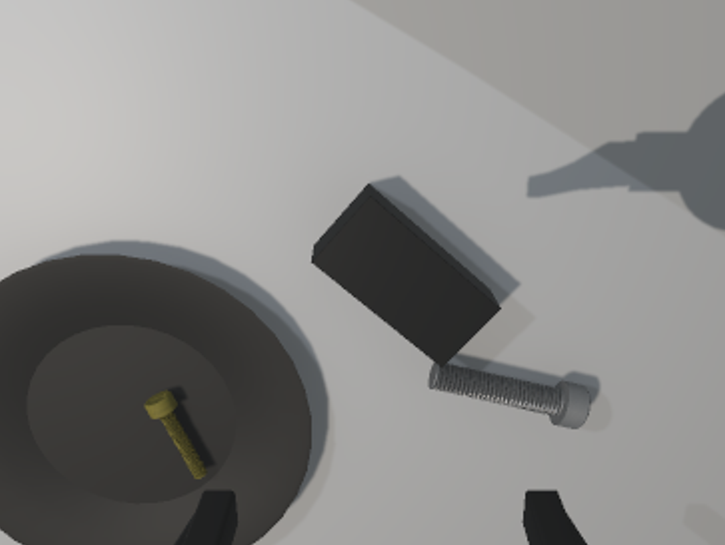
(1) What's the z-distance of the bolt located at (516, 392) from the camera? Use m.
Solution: approximately 0.358 m
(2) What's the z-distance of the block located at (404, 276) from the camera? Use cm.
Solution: approximately 32.3 cm
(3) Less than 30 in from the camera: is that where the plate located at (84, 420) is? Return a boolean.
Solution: true
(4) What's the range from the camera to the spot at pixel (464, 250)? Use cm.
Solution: approximately 35.0 cm
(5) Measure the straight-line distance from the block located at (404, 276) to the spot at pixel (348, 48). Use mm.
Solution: approximately 108 mm
